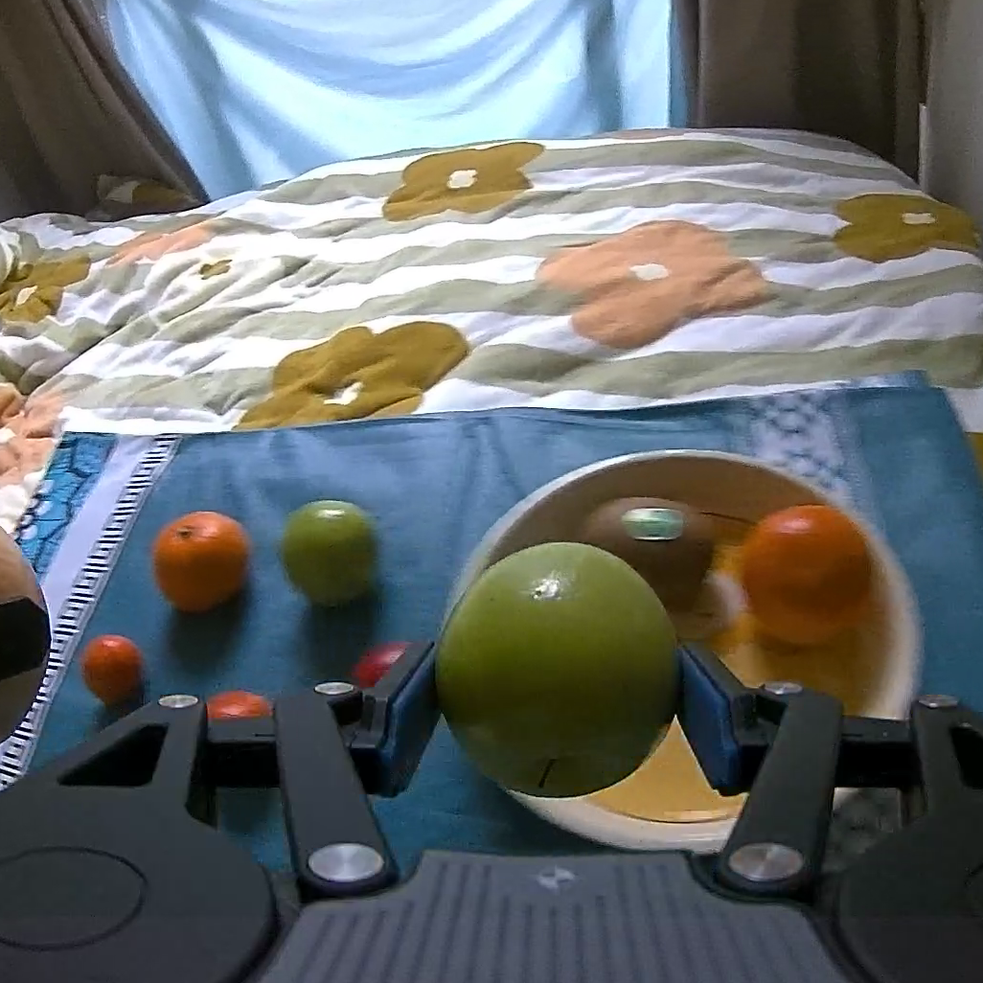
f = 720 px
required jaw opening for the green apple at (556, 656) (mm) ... 42
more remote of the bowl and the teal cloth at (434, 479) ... teal cloth
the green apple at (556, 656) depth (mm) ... 114
